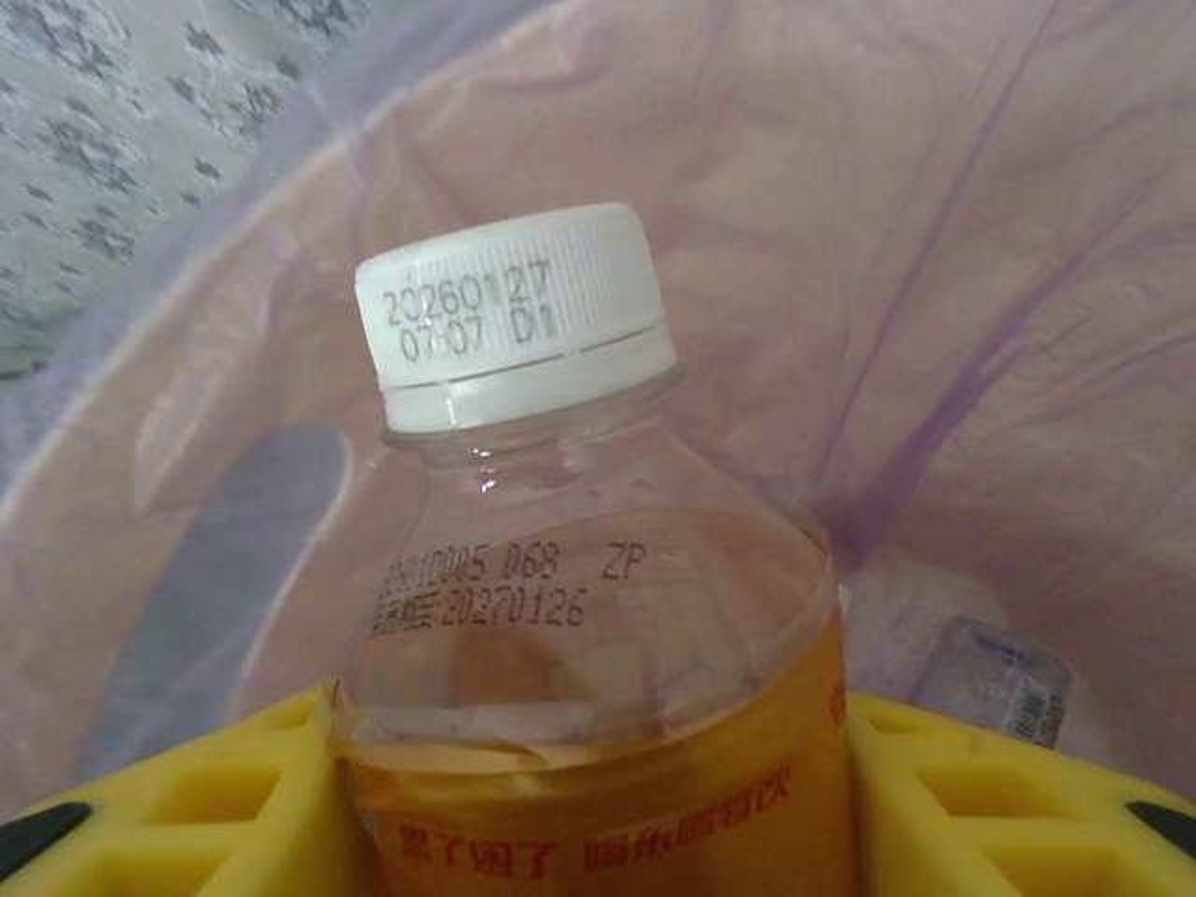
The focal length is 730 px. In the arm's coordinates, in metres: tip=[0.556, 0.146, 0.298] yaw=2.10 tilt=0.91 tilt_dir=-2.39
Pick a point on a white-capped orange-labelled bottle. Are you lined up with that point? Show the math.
White-capped orange-labelled bottle: at (591, 683)
Where the gripper would land if lowered vertically: (608, 725)
Error right in the picture ≈ 0.009 m, after correcting for the viewing angle (in raw pixels, the point is left of the landing spot)
Error up in the picture ≈ 0.001 m
Picture right, in the arm's axes = (cos(yaw), sin(yaw)) = (cos(2.10), sin(2.10)) = (-0.505, 0.863)
Picture up, in the arm's axes = (-sin(yaw), cos(yaw)) = (-0.863, -0.505)
Move = error right × picture right + error up × picture up = 0.009 × (-0.505, 0.863) + 0.001 × (-0.863, -0.505) = (-0.005, 0.007) m
Goal = tip + move = (0.556, 0.146) + (-0.005, 0.007) = (0.551, 0.153) m
Length of the move = √((-0.005)² + 0.007²) = 0.009 m
Lined up (within 0.02 m)? 0.009 < 0.02, so yes
